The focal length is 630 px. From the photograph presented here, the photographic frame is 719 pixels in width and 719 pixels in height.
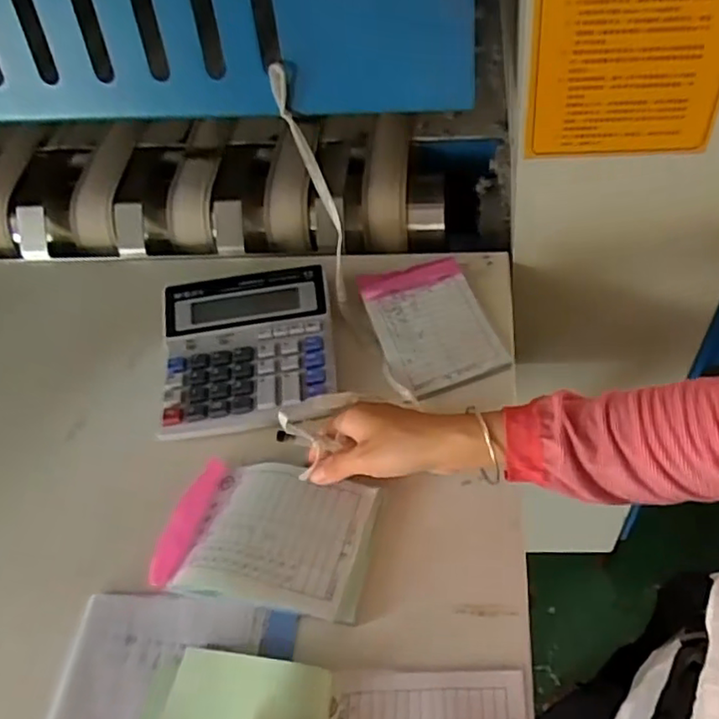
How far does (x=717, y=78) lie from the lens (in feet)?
1.581

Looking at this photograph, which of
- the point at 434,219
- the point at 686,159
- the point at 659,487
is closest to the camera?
the point at 659,487

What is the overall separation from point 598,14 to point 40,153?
2.180 ft

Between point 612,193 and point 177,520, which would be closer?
point 177,520

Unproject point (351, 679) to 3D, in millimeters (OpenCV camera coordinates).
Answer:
(-3, 219, 429)

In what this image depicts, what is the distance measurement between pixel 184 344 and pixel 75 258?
22.3 centimetres

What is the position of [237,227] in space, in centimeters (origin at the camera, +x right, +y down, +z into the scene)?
(-12.5, -14.1, 71.5)

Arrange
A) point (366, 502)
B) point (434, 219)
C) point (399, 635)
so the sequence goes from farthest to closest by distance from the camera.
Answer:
point (434, 219) → point (366, 502) → point (399, 635)

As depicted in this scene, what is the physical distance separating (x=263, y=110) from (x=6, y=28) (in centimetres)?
22.0

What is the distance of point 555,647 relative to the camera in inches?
48.37

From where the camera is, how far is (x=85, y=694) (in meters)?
0.461

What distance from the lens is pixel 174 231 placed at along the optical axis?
29.93 inches

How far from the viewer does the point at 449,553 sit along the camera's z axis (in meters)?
0.477

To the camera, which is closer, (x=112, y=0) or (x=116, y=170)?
(x=112, y=0)

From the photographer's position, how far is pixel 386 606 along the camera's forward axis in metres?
0.457

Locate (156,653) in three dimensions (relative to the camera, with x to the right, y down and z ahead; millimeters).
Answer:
(-142, 213, 472)

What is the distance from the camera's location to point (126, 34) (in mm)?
586

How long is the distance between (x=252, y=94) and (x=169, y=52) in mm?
77

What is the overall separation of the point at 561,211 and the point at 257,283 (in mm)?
307

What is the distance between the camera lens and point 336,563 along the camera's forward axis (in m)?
0.466

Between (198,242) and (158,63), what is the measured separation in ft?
0.656

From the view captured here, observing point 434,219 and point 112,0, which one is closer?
point 112,0

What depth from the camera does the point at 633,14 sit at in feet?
1.510
